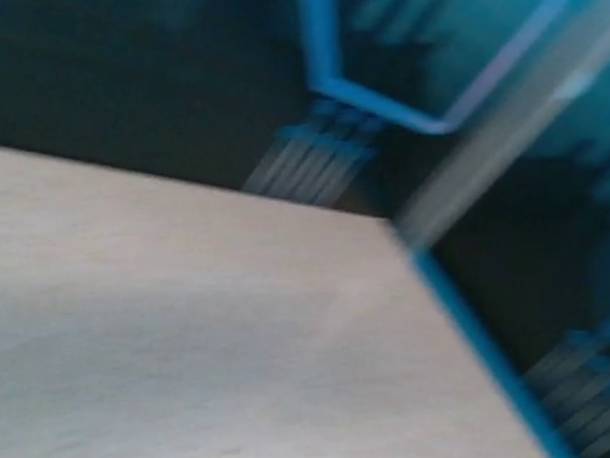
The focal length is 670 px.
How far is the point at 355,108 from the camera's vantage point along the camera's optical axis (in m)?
0.70

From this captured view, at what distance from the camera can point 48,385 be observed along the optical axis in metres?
0.41

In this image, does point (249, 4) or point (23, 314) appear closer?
point (23, 314)

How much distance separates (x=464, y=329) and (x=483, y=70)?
0.32 metres

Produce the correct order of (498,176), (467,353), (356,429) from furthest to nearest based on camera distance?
(498,176)
(467,353)
(356,429)

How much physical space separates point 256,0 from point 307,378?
312 mm

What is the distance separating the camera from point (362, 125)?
0.72 meters

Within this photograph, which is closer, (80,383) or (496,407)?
(80,383)

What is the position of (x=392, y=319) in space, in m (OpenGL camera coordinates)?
(0.095, -0.097, -0.706)

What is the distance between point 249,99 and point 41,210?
210 millimetres

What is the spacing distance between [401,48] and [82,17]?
305 mm

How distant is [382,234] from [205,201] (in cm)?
27.5

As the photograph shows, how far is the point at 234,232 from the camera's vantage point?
0.65 m

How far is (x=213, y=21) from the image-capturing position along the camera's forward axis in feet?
1.81

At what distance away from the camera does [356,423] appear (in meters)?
0.54

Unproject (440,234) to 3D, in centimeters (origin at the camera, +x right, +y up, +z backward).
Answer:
(18.5, -0.7, -89.3)

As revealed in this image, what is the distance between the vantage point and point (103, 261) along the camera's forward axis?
0.52m

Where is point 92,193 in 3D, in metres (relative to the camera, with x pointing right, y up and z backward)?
(-0.172, 0.029, -0.567)

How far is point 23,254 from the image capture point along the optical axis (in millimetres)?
473

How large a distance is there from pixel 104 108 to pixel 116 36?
2.58 inches

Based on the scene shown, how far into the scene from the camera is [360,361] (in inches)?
24.11

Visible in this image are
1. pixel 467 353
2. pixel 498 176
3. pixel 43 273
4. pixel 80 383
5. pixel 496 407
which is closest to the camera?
pixel 80 383

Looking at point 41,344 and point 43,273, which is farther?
point 43,273
